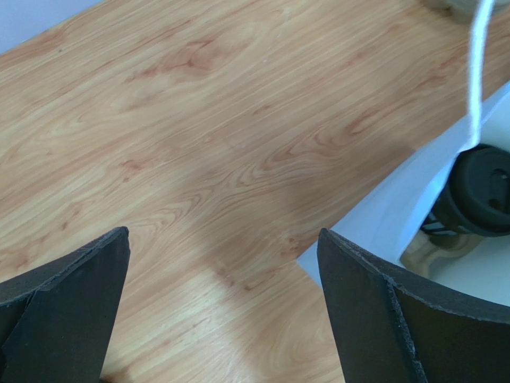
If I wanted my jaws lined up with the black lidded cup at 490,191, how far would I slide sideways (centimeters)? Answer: 23.8 to the right
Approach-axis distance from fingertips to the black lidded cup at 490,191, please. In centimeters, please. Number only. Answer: 12.0
